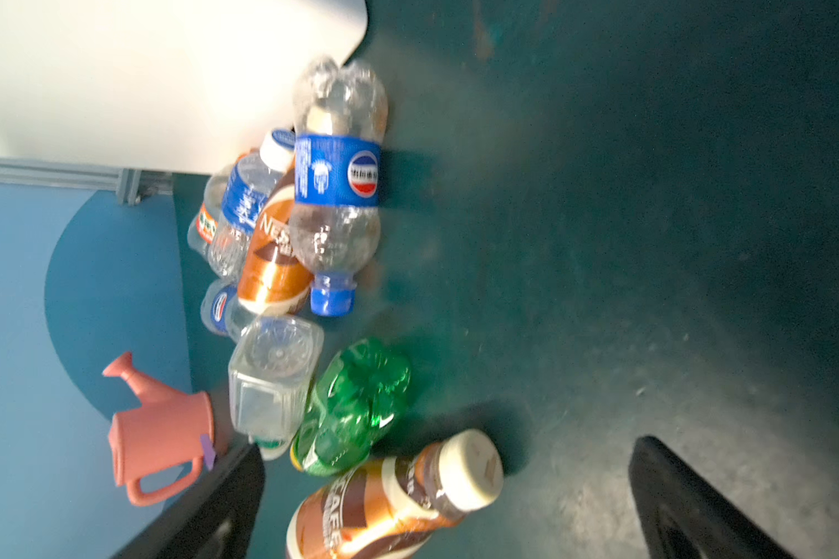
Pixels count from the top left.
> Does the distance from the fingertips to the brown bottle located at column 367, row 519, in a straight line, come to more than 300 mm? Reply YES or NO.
NO
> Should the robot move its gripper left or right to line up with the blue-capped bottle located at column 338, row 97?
Left
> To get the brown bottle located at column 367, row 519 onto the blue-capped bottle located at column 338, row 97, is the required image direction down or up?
Up
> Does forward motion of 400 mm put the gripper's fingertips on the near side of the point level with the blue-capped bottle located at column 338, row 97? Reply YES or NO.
NO
